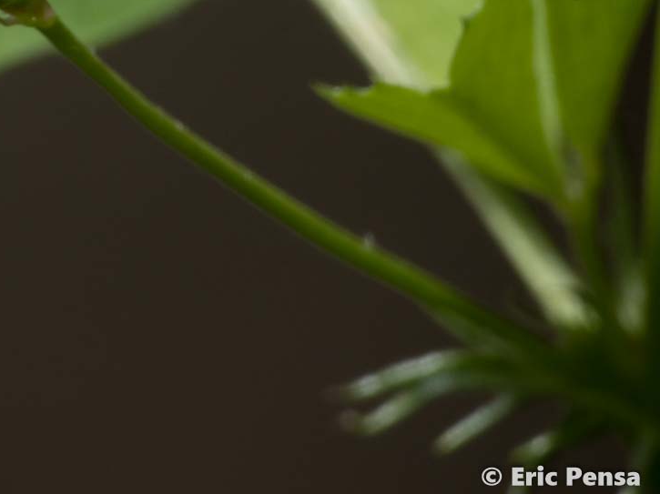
Input: From this vantage point, how far off is the spot at pixel (497, 123)? Reply in plain English.
Output: Estimated at 5.6 centimetres.
Input: Give me the depth of the green stem at (289, 206). Reply in plain English.
Output: That's 5.0 centimetres.
Input: How far is the spot at pixel (506, 322) away from the green stem at (289, 206)? Reply in plain English.
Output: Estimated: 1.0 centimetres.
Input: I need to know: is the spot at pixel (506, 322) over 10 centimetres from the camera?
Output: No.
